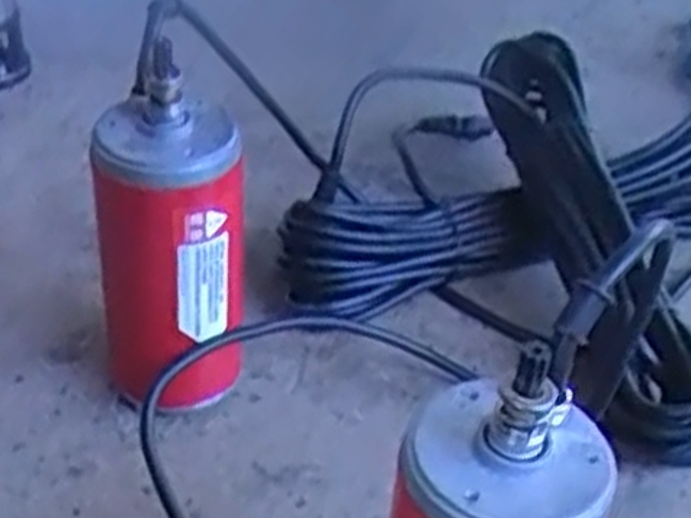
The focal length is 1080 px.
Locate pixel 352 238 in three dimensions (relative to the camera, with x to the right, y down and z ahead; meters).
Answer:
(0.004, -0.013, 0.701)

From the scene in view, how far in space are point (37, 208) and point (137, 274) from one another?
272 millimetres

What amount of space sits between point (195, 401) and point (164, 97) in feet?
0.586

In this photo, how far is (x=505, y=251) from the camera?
72.1 centimetres

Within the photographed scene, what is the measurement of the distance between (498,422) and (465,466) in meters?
0.020

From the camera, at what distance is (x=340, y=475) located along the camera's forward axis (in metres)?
0.597

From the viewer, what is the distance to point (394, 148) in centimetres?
79.8

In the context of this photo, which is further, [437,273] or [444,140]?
[444,140]

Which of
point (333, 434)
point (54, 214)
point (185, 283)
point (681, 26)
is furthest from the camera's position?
point (681, 26)

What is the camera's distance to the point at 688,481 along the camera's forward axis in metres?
0.616

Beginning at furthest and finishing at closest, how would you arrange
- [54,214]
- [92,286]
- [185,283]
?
[54,214]
[92,286]
[185,283]

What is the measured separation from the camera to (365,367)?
66.5 cm

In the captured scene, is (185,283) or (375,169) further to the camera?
(375,169)

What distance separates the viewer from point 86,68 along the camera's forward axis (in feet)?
3.054

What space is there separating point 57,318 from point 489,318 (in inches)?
10.92

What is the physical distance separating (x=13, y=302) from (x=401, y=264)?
0.257 m

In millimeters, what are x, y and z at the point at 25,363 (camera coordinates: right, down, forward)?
(-195, 64, 646)

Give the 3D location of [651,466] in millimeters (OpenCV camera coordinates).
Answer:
(174, 118, 622)

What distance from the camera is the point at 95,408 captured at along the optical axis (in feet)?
2.037

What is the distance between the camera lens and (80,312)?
688mm

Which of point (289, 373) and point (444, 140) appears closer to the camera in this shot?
point (289, 373)

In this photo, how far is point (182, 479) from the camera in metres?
0.578

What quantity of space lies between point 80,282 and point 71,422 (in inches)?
4.96
